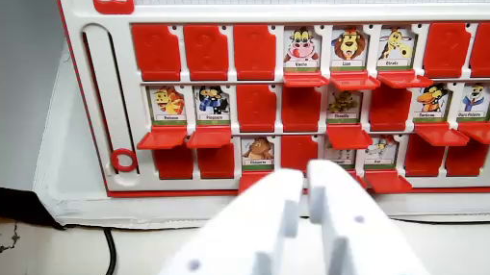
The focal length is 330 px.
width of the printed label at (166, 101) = 0.026 m
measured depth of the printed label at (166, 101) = 0.244 m
